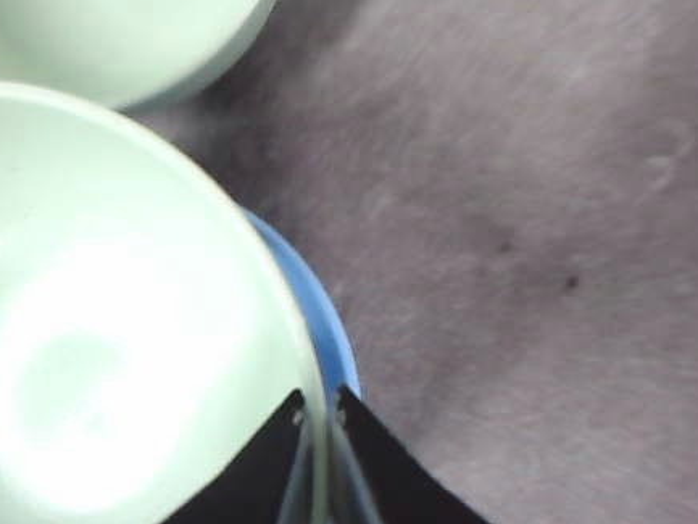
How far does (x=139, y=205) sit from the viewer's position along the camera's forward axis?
159 millimetres

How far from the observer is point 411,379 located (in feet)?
0.794

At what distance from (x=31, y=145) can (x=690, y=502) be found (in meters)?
0.214

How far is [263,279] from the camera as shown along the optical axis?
12.2 centimetres

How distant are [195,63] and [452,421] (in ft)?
0.451

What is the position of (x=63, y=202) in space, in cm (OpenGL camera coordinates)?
(-6.4, 1.3, -16.2)

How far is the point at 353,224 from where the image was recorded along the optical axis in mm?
248

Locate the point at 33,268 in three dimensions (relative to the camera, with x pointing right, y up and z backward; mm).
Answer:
(-76, -2, -172)

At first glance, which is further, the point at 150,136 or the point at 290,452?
the point at 150,136

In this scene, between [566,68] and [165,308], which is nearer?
[165,308]

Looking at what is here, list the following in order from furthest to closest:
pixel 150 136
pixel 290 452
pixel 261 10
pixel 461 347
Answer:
pixel 461 347
pixel 261 10
pixel 150 136
pixel 290 452

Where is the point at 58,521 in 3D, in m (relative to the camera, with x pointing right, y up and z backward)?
(-0.070, -0.062, -0.172)

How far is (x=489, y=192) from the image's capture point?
244mm

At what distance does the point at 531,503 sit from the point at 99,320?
0.484ft

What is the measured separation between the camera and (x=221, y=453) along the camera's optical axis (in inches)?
6.47

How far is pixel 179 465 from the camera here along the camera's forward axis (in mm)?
170

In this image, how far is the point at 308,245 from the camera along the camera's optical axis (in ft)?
0.819

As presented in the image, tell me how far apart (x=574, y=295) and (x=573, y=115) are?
0.059 metres

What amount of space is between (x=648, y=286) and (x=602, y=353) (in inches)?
1.03

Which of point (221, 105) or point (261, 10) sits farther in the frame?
point (221, 105)

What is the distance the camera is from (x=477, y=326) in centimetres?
24.1

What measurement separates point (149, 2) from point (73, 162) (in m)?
0.130

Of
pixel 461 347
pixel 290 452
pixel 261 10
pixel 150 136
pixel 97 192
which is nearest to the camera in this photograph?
pixel 290 452
